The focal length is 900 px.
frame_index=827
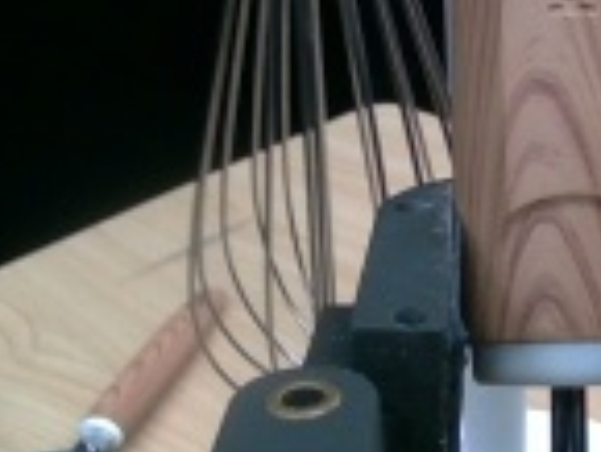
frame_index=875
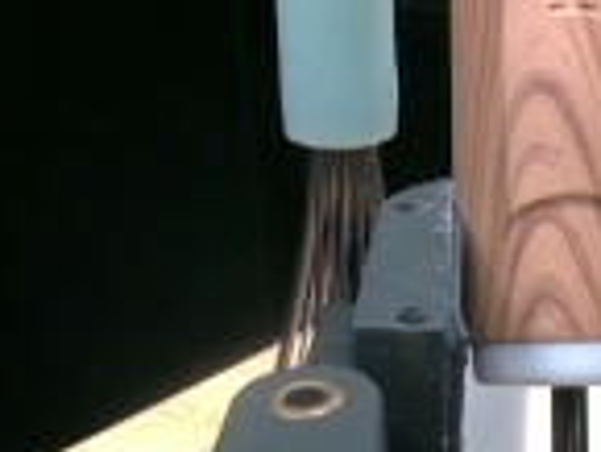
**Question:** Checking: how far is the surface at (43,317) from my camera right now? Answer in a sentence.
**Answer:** Judging by eye, the surface at (43,317) is 1305 millimetres from the camera.

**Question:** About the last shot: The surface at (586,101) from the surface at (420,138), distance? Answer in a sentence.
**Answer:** A string stretched from the surface at (586,101) to the surface at (420,138) would measure 1353 millimetres.

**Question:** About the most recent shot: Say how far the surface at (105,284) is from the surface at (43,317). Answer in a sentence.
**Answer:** Measured in 3D, the distance from the surface at (105,284) to the surface at (43,317) is 92 millimetres.

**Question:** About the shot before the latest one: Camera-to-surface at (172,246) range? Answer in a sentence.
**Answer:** The distance between the lens and the surface at (172,246) is 581 millimetres.

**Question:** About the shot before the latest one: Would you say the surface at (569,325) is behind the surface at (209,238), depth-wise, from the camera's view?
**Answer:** no

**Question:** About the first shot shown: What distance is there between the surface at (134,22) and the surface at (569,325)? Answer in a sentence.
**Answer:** distance from the surface at (134,22) to the surface at (569,325) is roughly 1260 millimetres

